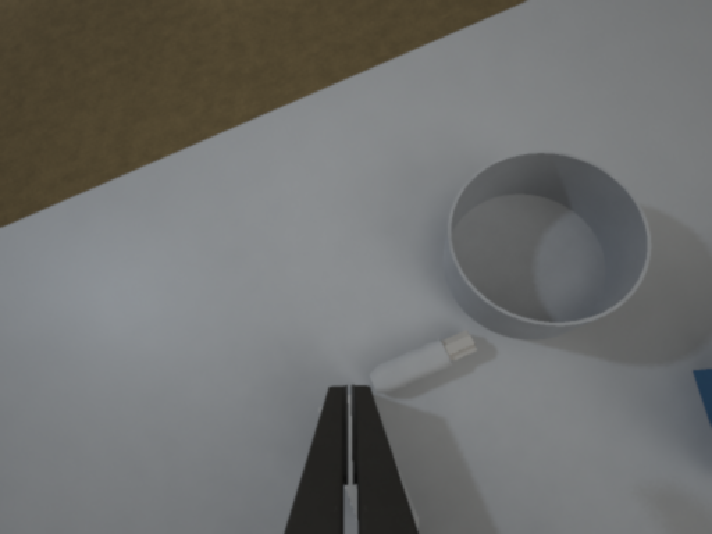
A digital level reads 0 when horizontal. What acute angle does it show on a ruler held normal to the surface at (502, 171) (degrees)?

0°.

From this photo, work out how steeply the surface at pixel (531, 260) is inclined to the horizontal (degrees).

0°.

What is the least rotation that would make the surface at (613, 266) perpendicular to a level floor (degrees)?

0°.

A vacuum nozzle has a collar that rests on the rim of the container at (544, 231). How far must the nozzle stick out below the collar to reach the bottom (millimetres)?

41 mm.

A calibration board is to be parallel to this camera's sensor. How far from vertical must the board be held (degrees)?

69°.

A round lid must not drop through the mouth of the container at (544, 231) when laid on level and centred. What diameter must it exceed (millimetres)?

86 mm.

